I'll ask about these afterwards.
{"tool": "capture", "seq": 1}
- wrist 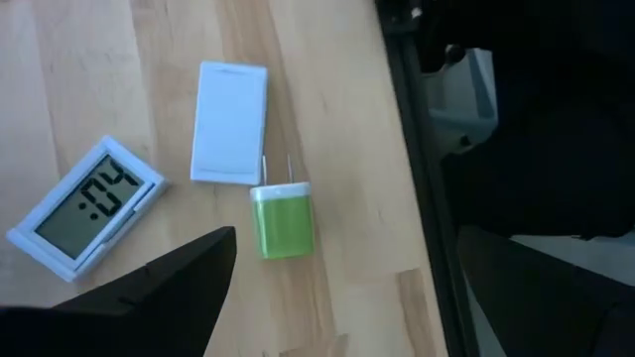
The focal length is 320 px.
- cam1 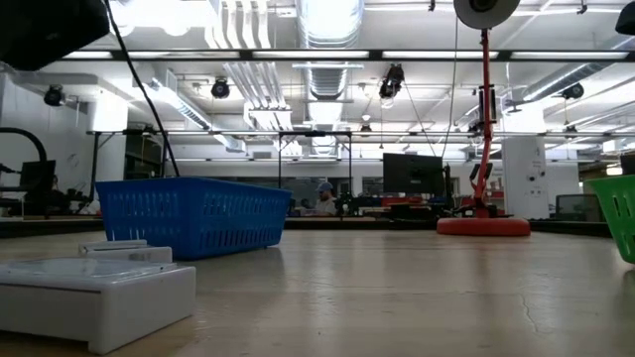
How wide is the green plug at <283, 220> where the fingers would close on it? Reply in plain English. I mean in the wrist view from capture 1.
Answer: The green plug at <283, 220> is roughly 0.027 meters across.
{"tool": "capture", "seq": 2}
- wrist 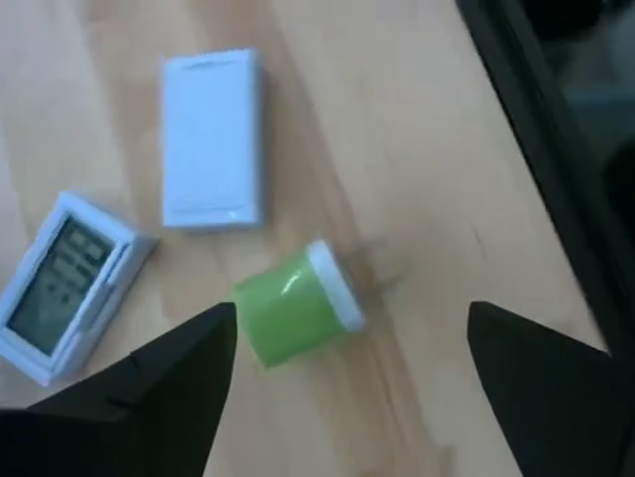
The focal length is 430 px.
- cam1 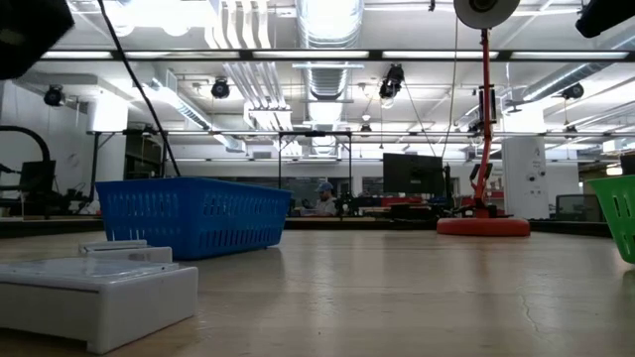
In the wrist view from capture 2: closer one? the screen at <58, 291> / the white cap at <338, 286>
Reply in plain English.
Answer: Between the screen at <58, 291> and the white cap at <338, 286>, the one that comes first in depth is the white cap.
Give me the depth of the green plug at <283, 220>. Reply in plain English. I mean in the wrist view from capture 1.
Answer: The estimated depth of the green plug at <283, 220> from the camera is 0.147 meters.
